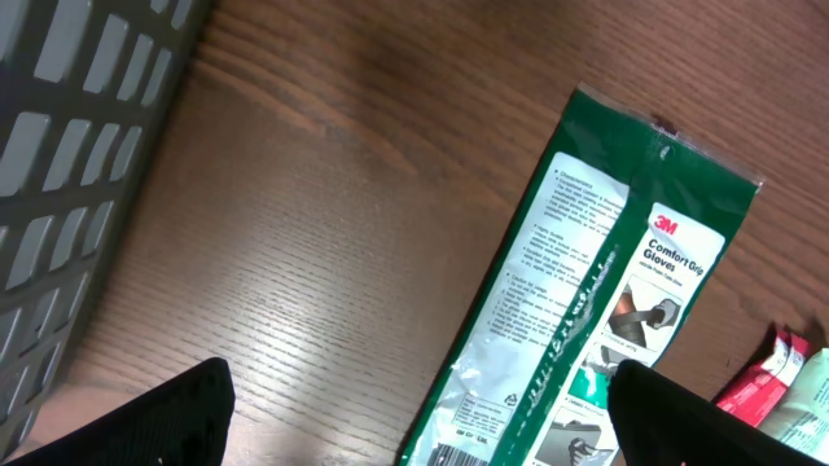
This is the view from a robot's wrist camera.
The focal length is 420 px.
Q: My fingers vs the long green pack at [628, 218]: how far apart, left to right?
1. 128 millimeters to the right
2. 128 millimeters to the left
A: 1
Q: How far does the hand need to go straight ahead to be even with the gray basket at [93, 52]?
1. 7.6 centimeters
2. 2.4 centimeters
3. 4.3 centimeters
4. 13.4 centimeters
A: 1
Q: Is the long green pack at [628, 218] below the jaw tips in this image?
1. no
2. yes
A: 1
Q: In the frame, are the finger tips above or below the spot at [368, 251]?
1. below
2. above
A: 1
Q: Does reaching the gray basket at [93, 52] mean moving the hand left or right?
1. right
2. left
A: 2
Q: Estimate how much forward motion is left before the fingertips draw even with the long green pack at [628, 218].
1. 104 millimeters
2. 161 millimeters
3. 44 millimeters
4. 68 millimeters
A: 2
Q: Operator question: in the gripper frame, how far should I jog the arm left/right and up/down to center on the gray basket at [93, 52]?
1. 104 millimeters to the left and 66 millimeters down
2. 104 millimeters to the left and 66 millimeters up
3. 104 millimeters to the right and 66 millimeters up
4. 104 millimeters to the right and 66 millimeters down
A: 2
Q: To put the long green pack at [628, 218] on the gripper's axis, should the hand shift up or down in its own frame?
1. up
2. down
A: 2
